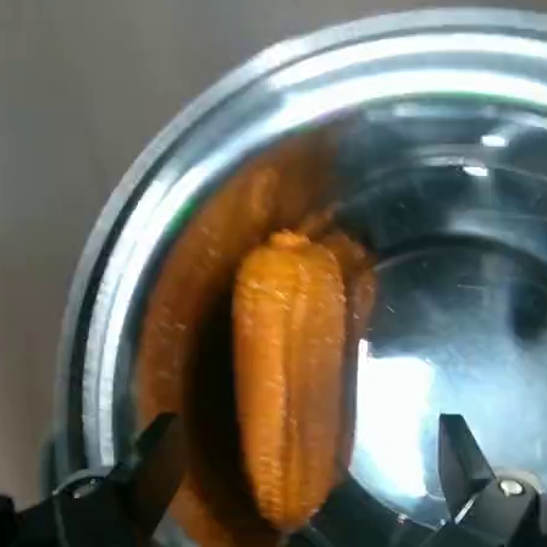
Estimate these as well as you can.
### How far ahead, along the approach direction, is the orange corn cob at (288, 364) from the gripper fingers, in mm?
36 mm

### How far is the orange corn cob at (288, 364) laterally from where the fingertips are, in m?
left by 0.012 m

